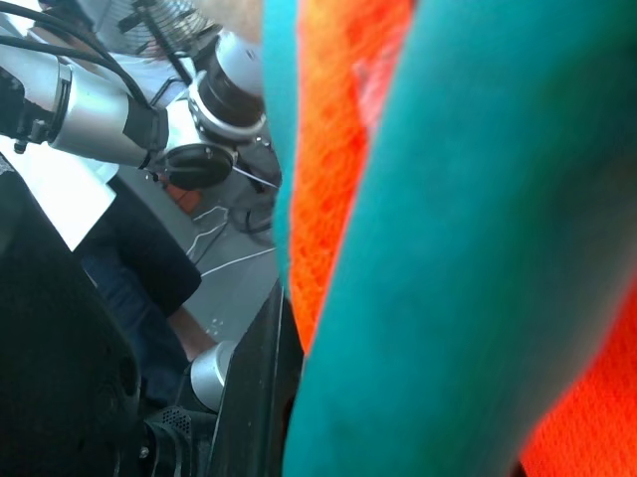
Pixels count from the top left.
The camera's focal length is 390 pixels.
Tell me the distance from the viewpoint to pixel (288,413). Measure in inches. 2.5 inches
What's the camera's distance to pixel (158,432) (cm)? 33.4 centimeters
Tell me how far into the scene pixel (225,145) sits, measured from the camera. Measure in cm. 35.1 centimeters
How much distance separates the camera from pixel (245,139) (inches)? 13.9 inches
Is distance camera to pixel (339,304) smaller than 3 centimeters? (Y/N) N
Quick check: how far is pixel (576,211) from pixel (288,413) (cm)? 5.6 centimeters
